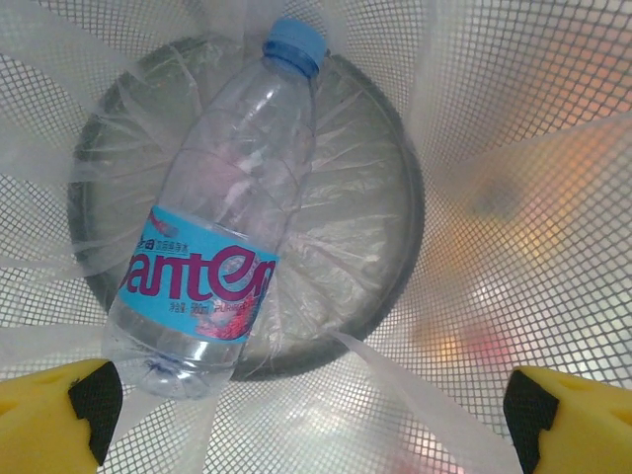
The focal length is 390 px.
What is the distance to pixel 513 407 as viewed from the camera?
3.60 inches

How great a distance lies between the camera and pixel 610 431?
6.3cm

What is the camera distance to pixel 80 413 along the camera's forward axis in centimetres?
8.0

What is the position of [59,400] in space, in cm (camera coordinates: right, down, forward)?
(-4.8, 3.0, 7.3)

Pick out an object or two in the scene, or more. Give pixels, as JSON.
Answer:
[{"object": "bin", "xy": [495, 148]}]

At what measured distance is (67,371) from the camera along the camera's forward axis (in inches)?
3.24

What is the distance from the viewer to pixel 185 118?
23.2 centimetres

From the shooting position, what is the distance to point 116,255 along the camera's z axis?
0.247 m

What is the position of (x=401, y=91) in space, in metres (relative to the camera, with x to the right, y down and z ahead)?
(0.059, -0.095, 0.247)

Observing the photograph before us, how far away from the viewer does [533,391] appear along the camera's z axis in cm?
8.3

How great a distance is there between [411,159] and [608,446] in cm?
21.2

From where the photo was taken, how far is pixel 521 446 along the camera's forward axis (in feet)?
0.289
